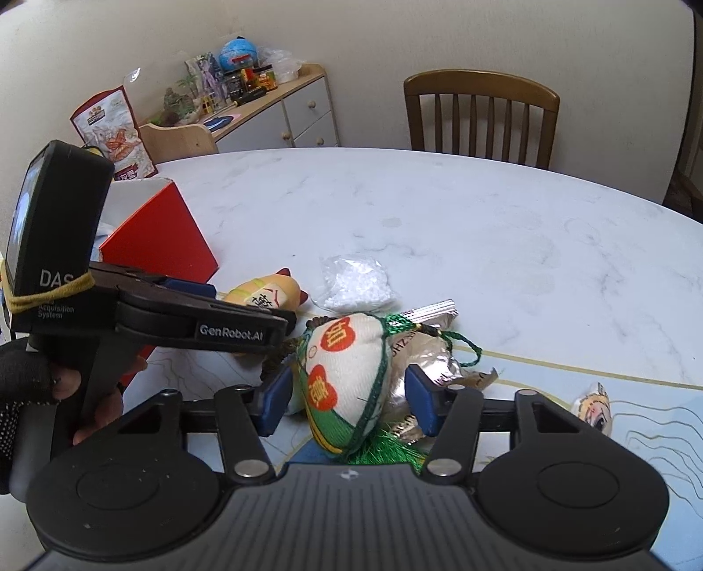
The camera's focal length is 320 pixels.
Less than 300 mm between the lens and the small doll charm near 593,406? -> Yes.
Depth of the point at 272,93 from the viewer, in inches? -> 31.7 in.
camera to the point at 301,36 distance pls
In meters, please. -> 0.846 m.
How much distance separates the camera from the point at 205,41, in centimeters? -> 78.9 cm.
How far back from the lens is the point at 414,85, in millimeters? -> 779 mm.
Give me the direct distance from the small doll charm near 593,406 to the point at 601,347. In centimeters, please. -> 8.9 cm.
